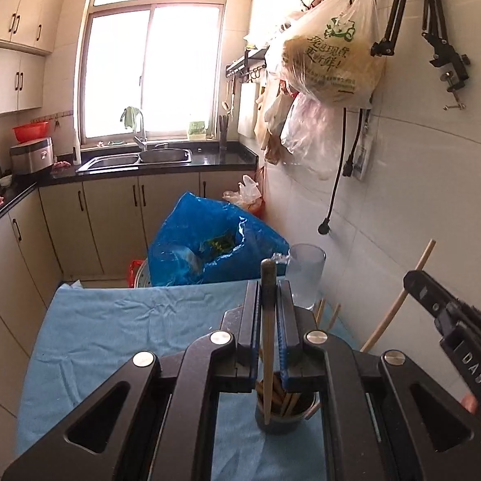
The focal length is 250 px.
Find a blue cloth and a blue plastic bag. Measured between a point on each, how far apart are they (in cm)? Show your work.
Blue cloth: pixel (90, 332), depth ~ 40.4 cm
Blue plastic bag: pixel (206, 242), depth ~ 87.9 cm
Offset in the image plane ~ 23.4 cm
Depth offset = 87.9 - 40.4 = 47.5 cm
Straight-line distance = sqrt(offset in the image plane**2 + depth offset**2) = sqrt(23.4**2 + 47.5**2) = 53.0 cm
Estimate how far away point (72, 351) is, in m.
0.346
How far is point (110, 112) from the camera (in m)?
1.576
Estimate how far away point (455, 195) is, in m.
0.355
